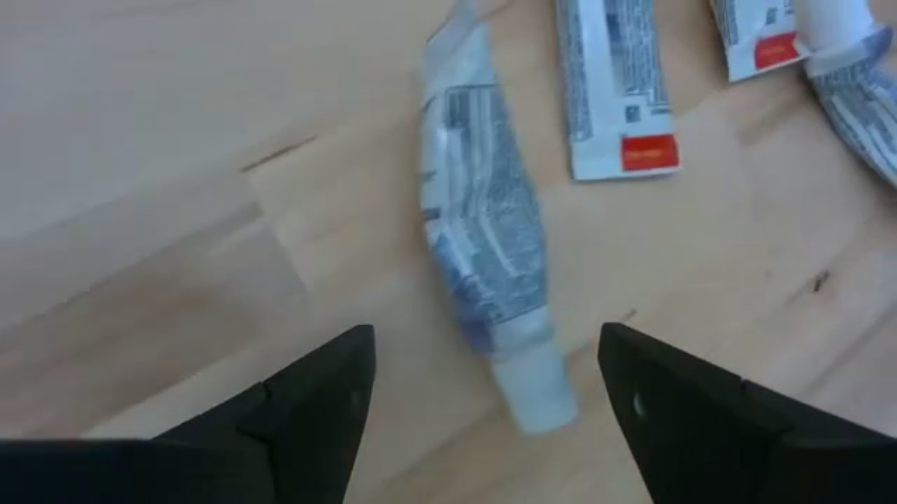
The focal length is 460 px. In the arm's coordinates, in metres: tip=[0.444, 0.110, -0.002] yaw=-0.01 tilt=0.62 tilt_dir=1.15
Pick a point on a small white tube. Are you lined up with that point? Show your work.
Small white tube: pixel (480, 259)
Spot straight below the gripper: (493, 335)
Offset right in the picture ≈ -0.006 m
Offset up in the picture ≈ 0.017 m
Picture right, in the arm's axes = (cos(yaw), sin(yaw)) = (cos(-0.01), sin(-0.01)) = (1.000, -0.010)
Picture up, in the arm's axes = (-sin(yaw), cos(yaw)) = (0.010, 1.000)
Move = offset right · picture right + offset up · picture up = -0.006 · (1.000, -0.010) + 0.017 · (0.010, 1.000) = (-0.006, 0.017) m
Target = tip + move = (0.444, 0.110) + (-0.006, 0.017) = (0.438, 0.127) m
Length of the move = √((-0.006)² + 0.017²) = 0.018 m
Lined up (within 0.02 m)? 0.018 < 0.02, so yes
